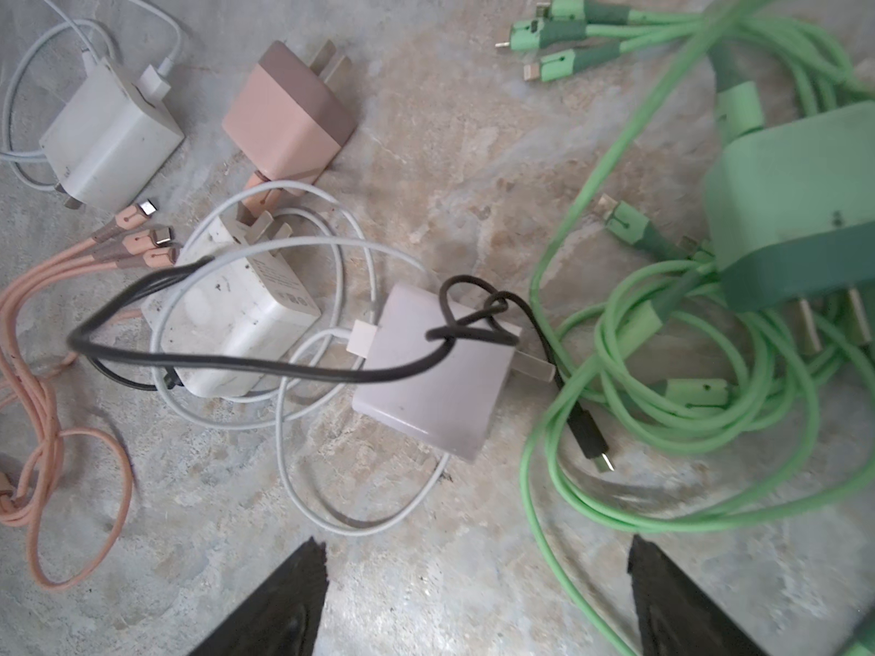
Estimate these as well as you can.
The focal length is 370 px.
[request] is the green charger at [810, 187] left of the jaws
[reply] No.
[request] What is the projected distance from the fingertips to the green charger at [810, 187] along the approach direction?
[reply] 48mm or so.
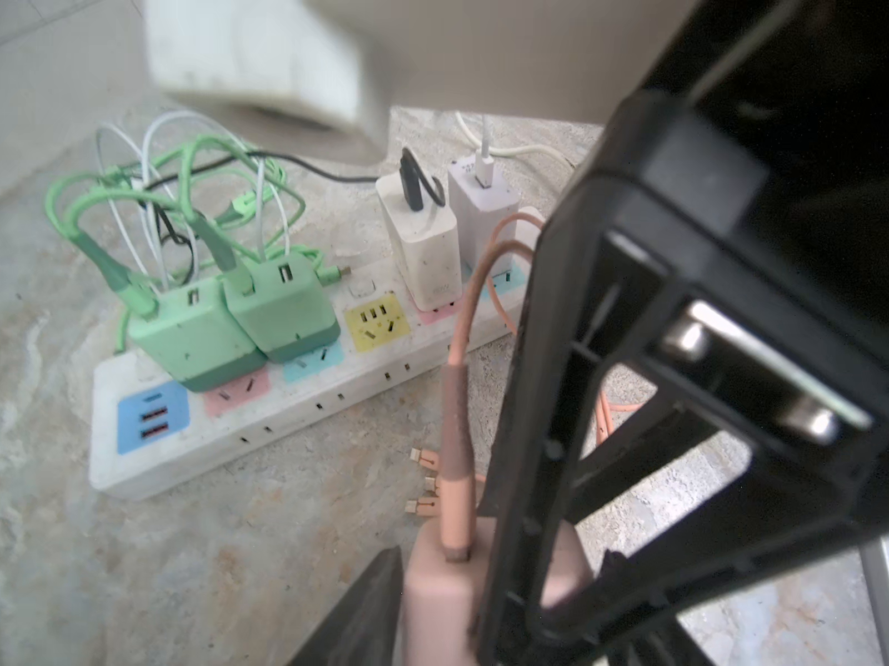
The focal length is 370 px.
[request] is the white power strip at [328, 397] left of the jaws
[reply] Yes.
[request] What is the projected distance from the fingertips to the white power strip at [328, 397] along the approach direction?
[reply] 126mm or so.
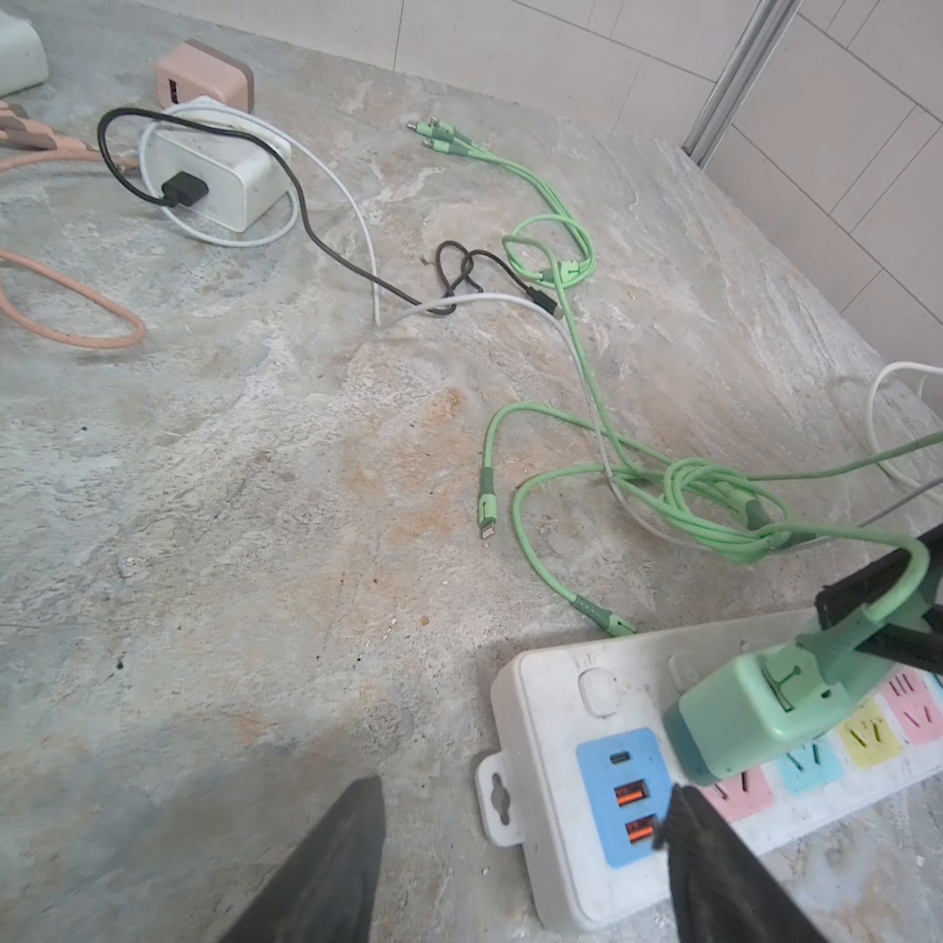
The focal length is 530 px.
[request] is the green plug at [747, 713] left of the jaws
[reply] No.
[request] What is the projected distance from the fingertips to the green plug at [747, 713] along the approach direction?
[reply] 58mm or so.
